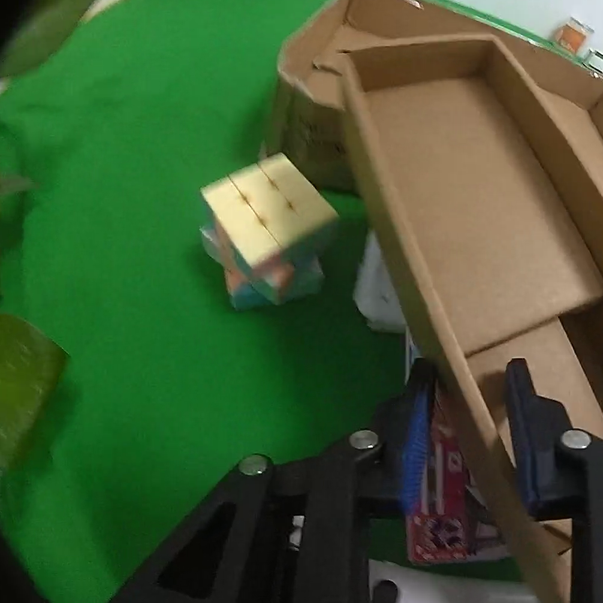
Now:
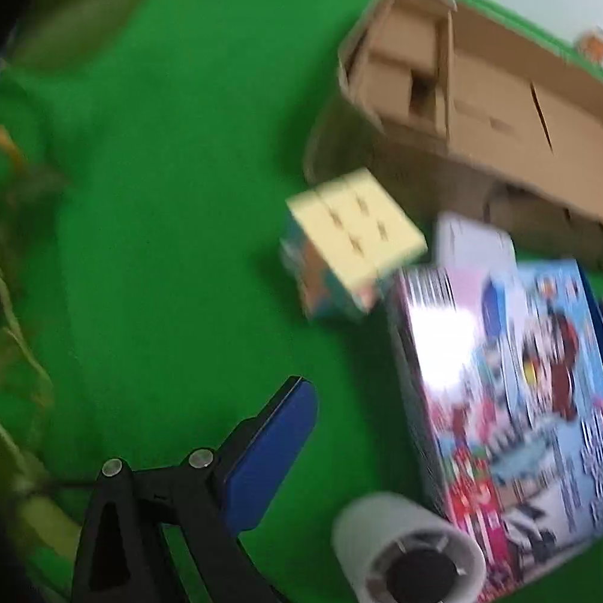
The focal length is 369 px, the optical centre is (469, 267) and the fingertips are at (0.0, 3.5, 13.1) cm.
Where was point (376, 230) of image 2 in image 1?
[284, 206]
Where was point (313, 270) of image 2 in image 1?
[227, 251]
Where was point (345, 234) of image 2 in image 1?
[252, 212]
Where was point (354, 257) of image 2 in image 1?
[257, 233]
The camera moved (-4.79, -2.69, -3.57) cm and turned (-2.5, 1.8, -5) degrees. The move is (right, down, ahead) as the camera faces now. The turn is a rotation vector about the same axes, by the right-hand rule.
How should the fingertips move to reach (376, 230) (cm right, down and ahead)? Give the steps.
Match in image 1: (284, 206)
Lens distortion: too large to triangulate
Depth ≈ 18.3 cm
Right of the camera = (x - centre x) × depth / focal length = (376 - 469) × 18.3 / 369 = -4.6 cm
Down from the camera = (y - centre y) × depth / focal length = (230 - 267) × 18.3 / 369 = -1.8 cm
Offset = (right, down, depth) - fingertips = (-4.6, -1.8, 18.3) - (0.0, 3.5, 13.1) = (-4.6, -5.3, 5.2) cm
Between the fingers? no
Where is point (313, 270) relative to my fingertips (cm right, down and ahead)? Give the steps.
Match in image 1: (227, 251)
Lens distortion: too large to triangulate
Depth ≈ 17.1 cm
Right of the camera ≈ -7.7 cm
Down from the camera ≈ 0.1 cm
Offset = (right, down, depth) - fingertips = (-7.7, 0.1, 17.1) - (0.0, 3.5, 13.1) = (-7.7, -3.4, 4.0) cm
Between the fingers? no
